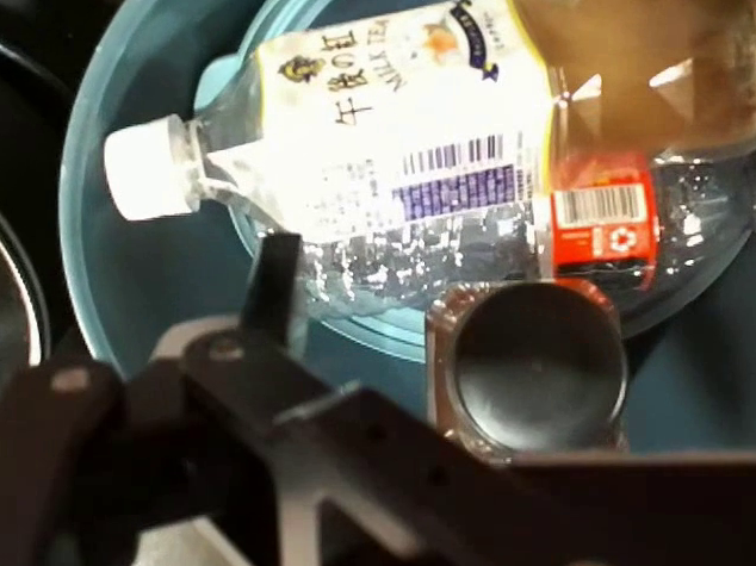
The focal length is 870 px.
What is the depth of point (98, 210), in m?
0.294
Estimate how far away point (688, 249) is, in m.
0.323
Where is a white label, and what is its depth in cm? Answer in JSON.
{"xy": [408, 105], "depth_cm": 26.1}
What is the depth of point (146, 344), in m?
0.323
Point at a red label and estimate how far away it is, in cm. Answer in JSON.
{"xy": [603, 191], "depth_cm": 30.7}
